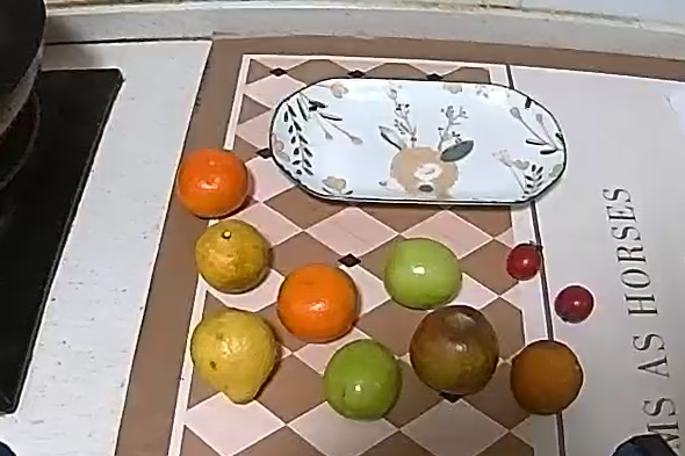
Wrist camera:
- depth at the oval plate: 0.663 metres
- longest extent of the oval plate: 0.275 metres
